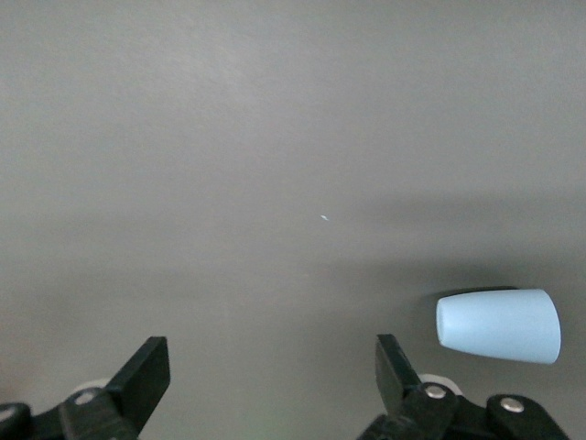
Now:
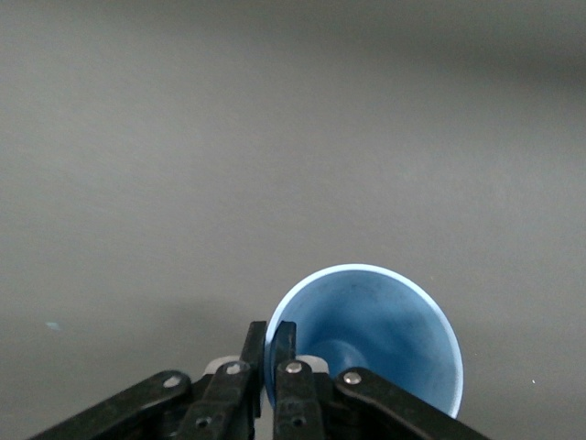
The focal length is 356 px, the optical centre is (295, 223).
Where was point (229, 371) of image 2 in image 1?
on the gripper
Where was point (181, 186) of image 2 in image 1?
[408, 99]
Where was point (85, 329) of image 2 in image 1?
[345, 219]
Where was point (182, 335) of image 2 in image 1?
[416, 218]
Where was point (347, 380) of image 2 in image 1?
on the gripper
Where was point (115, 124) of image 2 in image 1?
[348, 52]
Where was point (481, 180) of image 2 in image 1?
out of view
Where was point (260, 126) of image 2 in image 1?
[477, 29]
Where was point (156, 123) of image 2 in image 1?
[381, 45]
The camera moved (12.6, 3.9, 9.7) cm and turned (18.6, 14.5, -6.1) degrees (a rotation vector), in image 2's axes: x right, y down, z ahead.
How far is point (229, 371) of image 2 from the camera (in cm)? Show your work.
Same point in image 1: it moves with the camera, so can't triangulate
Depth: about 11.7 cm
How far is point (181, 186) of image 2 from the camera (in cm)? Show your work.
Same point in image 1: (408, 99)
Lens distortion: small
Corrected for the turn = (408, 99) rotated by (-18.6, -14.5, 6.1) degrees = (316, 229)
Parallax in x = 316 - 181 = 135 px
Pixels from centre = 316 - 295 = 21 px
Depth = (focal length * move right - pixels from centre * move ahead) / parallax = (356 * 12.6 - 21 * 9.7) / 135 = (4485.6 - 203.7) / 135 = 4281.9 / 135 = 31.7 cm
